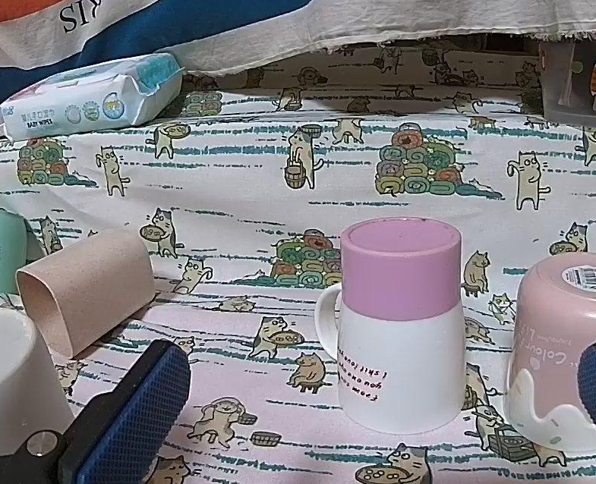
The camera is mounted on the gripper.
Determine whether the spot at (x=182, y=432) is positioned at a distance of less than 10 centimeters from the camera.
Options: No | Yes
No
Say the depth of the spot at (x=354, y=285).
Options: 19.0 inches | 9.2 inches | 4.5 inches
9.2 inches
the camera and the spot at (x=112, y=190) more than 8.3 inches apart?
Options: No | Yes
Yes
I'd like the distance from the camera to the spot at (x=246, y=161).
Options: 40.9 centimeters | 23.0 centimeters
40.9 centimeters
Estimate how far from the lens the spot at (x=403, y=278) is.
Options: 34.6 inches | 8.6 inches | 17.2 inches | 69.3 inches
8.6 inches
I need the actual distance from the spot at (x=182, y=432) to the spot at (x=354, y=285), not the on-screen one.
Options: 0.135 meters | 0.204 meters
0.135 meters
